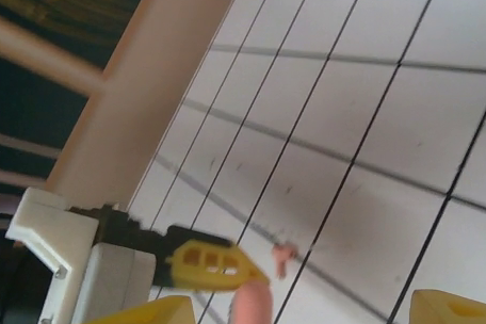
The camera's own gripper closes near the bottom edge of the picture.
Prompt: whats the distance to the tile at pixel (476,15) from the gripper fingers
Say it as you would aloud.
Response: thirty-three centimetres

Prompt: Approach-axis distance from fingertips to the salmon-pink charging case at pixel (252,303), please. Say it as you would aloud.
Response: ten centimetres

Prompt: Do we move right or left to line up with the salmon-pink charging case at pixel (252,303)?
Response: left

